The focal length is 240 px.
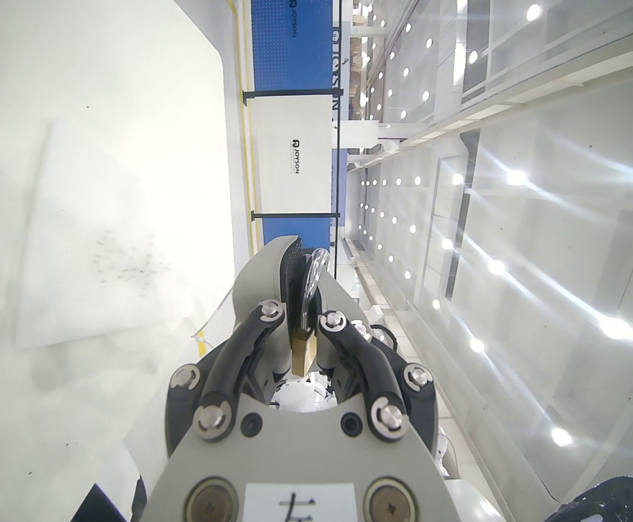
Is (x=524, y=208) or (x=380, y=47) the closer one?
(x=524, y=208)

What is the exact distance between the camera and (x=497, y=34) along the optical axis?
4748mm

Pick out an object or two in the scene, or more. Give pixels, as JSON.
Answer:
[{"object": "padlock", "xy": [303, 352]}]

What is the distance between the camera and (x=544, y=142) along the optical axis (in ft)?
14.280

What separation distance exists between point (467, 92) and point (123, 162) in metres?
8.154

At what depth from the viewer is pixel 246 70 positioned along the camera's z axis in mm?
2512

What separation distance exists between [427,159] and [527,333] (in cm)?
527.6

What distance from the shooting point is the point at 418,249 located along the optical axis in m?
7.414

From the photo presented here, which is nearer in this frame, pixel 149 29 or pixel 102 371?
pixel 102 371

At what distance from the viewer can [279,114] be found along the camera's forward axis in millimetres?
2666

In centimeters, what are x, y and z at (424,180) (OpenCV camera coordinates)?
(358.2, -248.8, 716.2)

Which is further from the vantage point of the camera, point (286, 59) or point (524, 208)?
point (524, 208)

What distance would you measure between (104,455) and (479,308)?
7097 mm

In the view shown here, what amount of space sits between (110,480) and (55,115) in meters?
0.913

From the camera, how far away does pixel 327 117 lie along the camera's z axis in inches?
103.64

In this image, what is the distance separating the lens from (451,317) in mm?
6408

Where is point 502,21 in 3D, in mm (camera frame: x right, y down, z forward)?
(4347, -5374, 4584)

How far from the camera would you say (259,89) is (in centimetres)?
259.2
